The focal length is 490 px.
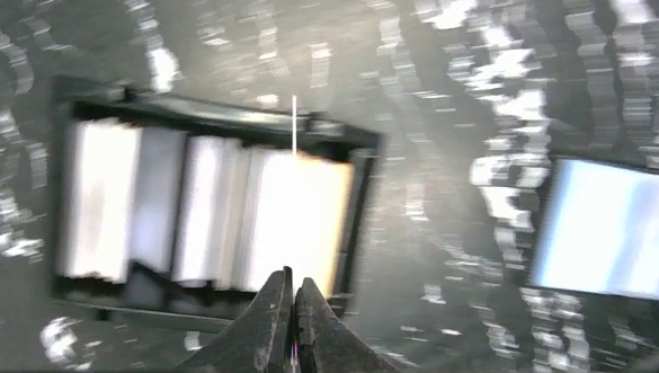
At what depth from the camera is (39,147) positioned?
0.958ft

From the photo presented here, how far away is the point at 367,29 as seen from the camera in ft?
1.059

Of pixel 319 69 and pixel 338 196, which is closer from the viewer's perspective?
pixel 338 196

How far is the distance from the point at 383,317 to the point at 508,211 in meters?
0.120

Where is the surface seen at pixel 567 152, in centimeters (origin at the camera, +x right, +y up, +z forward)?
(17.2, 2.4, 36.5)

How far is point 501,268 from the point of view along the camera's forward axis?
36.9cm

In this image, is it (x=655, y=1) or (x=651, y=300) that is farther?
(x=651, y=300)

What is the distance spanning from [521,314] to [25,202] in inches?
14.23

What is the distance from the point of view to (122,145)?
0.246 metres

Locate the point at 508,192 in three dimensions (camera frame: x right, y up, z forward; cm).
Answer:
(12.9, -0.5, 36.1)

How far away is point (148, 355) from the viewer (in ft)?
1.066

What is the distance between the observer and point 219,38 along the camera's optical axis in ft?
0.999

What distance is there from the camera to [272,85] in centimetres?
31.6

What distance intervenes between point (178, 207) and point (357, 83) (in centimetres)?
14.1

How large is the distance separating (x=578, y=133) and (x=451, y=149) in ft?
0.321

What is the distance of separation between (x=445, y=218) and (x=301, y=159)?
0.423ft

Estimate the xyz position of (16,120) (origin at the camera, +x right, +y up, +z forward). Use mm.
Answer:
(-191, 41, 287)

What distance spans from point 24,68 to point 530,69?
32.7 centimetres

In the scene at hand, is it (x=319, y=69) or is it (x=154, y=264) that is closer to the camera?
(x=154, y=264)

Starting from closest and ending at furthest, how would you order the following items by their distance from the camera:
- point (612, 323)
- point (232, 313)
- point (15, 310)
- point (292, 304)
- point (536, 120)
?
point (292, 304) < point (232, 313) < point (15, 310) < point (536, 120) < point (612, 323)

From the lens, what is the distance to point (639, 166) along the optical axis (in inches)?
14.90

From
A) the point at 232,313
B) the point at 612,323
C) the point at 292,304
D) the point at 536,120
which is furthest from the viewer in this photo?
the point at 612,323

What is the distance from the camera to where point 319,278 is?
294mm
